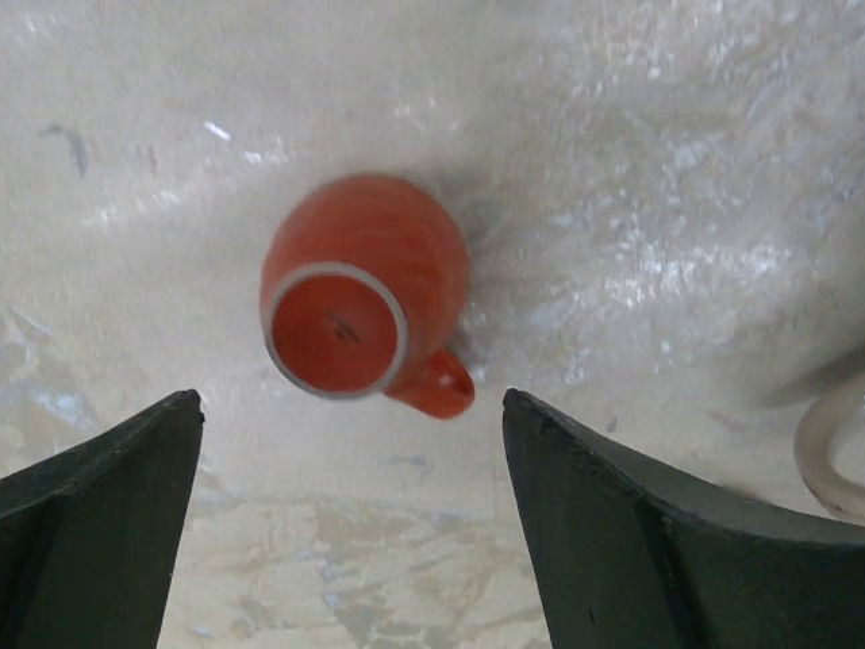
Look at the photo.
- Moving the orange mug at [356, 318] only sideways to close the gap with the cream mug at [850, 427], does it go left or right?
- Right.
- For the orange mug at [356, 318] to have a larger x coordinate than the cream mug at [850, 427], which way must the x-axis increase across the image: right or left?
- Left.
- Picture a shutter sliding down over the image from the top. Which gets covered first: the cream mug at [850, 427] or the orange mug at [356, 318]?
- The orange mug.
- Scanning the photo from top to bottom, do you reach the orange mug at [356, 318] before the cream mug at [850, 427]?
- Yes.
